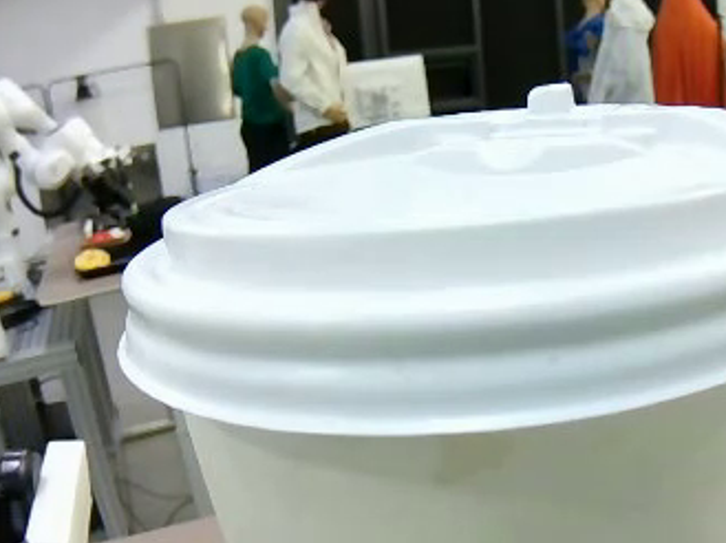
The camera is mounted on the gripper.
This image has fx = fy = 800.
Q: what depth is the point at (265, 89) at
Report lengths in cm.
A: The camera is 438.6 centimetres from the point at (265, 89).
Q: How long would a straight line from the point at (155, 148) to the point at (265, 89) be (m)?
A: Just about 1.899 metres.
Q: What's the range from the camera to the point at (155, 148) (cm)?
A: Around 597.5 centimetres.
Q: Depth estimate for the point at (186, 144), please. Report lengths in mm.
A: 6014 millimetres, roughly.
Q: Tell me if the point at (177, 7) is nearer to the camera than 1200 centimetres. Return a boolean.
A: True
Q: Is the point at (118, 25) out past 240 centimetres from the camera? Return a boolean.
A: True
